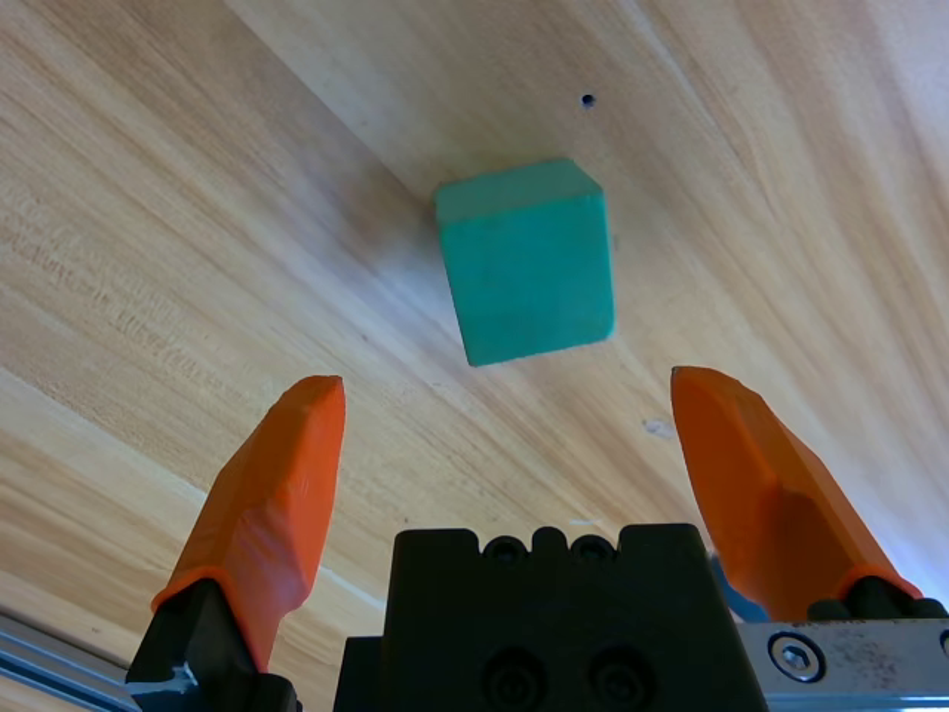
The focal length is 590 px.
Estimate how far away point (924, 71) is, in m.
0.16
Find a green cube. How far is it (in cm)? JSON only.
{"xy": [524, 260], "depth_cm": 14.2}
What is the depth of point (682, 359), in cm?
20.7
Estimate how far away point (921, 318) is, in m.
0.20
